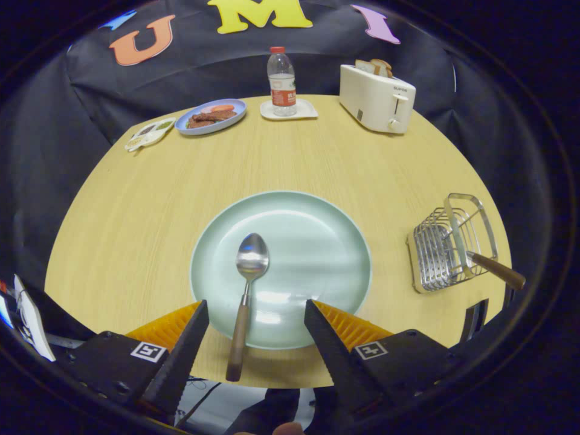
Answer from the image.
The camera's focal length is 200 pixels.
Input: Does the camera see point x=235, y=100 from a shorter distance than point x=351, y=201?
Output: no
Input: What distance separates point x=179, y=356 from the camera?
Output: It's 0.059 meters away.
Input: how far away is point x=255, y=189 from the camera in this shot
Output: Point x=255, y=189 sits about 0.293 meters away.
Input: How long would a straight line from point x=255, y=189 to point x=351, y=201 be?
Output: Roughly 0.148 meters.
Input: Please estimate how far point x=369, y=286 lies from point x=235, y=100.
Output: They're about 0.595 meters apart.
Input: Tell me: point x=369, y=286 or point x=116, y=157, which is nearer the camera?
Output: Point x=369, y=286 is the nearer one.
